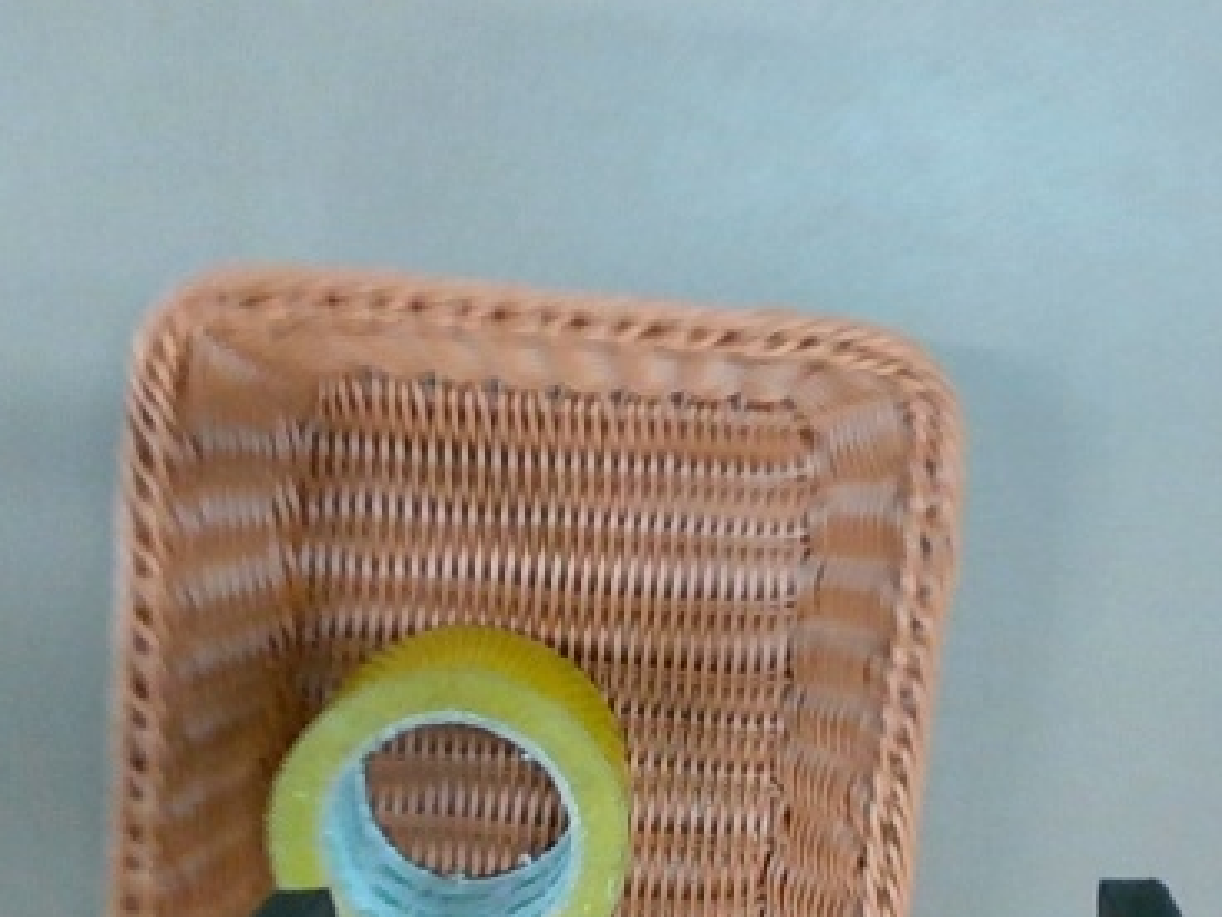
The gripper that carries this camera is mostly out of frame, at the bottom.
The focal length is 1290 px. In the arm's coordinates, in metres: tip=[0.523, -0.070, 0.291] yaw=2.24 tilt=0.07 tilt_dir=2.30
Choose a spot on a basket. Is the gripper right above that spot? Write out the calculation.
Basket: pixel (705, 500)
Going straight down, the gripper lands at: (705, 523)
Error right in the image: about 0.000 m
Error up in the image: about 0.008 m
Image right, in the arm's axes = (cos(yaw), sin(yaw)) = (cos(2.24), sin(2.24)) = (-0.620, 0.784)
Image up, in the arm's axes = (-sin(yaw), cos(yaw)) = (-0.784, -0.620)
Move = error right * image right + error up * image up = 0.000 * (-0.620, 0.784) + 0.008 * (-0.784, -0.620) = (-0.006, -0.005) m
New position = tip + move = (0.523, -0.070) + (-0.006, -0.005) = (0.517, -0.075) m
Length of the move = sqrt((-0.006)^2 + (-0.005)^2) = 0.008 m
Lined up (within 0.02 m)? 0.008 < 0.02, so yes
